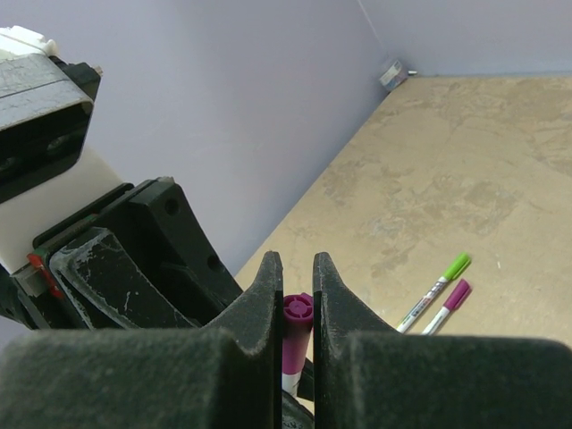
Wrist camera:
Input: Depth of the surface at (244, 158) minus depth of the surface at (452, 328)? Roughly is fine. Reply in plain English.
Output: Around 32 cm, I think.
Input: How far from the surface at (244, 158) is the surface at (452, 328)? Roughly is fine. Reply in plain English.
Output: 48 cm
Input: The surface at (491, 221) — depth? Roughly is fine. Reply in plain English.
Output: The camera is 49 cm from the surface at (491, 221).
Input: So which is further, the surface at (159, 112) or the surface at (544, 195)? Reply in plain English.
Output: The surface at (159, 112) is farther.
Input: how far is it the surface at (512, 65) to the surface at (159, 112)
Roughly is fine. Reply in plain English.
Output: approx 60 cm
Input: Depth of the surface at (139, 85) from the viewer? Roughly is fine. Reply in plain English.
Output: Roughly 63 cm.
